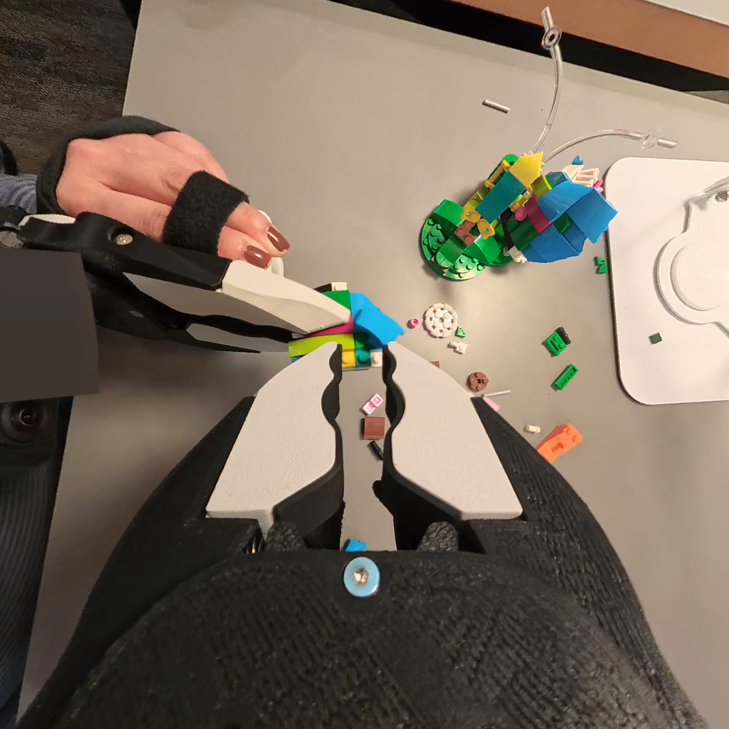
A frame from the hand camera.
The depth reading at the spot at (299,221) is 24.6 centimeters.
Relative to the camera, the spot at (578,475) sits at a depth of 26.4 centimeters.
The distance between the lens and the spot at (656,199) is 28.3 centimeters.
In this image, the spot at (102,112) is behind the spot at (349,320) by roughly 76.2 centimeters.
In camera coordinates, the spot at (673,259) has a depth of 27.7 centimeters.
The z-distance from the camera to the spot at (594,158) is 28.1 centimeters.
